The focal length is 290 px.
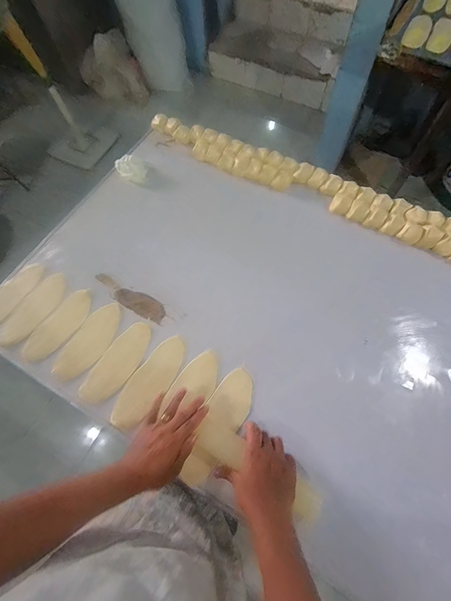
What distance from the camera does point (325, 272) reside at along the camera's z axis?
2.244ft

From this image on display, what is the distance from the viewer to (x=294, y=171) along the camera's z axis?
0.766m

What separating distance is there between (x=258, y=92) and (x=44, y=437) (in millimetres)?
2635

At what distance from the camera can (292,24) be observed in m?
1.985

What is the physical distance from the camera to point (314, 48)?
1970 mm

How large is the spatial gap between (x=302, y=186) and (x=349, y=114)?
105.0 centimetres

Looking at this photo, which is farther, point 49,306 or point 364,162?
point 364,162

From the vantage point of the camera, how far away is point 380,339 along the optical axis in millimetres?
599

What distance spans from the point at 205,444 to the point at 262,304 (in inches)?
13.37

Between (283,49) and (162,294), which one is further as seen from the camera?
(283,49)

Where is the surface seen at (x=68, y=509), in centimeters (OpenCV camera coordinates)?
(-21.2, 28.3, 38.7)

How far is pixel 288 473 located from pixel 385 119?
218.0cm

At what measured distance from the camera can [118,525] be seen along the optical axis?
45.4 cm

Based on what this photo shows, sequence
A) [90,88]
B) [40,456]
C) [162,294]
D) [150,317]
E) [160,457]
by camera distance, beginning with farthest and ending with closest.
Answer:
[90,88] → [40,456] → [162,294] → [150,317] → [160,457]

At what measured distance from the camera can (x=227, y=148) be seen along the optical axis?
79.3 centimetres

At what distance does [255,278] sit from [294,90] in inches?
77.67

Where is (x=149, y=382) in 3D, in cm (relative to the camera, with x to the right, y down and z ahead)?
(-15.4, 16.6, 58.4)

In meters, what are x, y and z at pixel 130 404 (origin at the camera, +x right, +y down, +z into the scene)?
(-0.189, 0.206, 0.567)

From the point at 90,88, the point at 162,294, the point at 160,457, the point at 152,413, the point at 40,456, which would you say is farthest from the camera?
the point at 90,88

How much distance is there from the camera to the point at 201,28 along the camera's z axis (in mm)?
1992

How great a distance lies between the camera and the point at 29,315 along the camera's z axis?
650 millimetres

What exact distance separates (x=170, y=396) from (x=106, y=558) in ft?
0.889
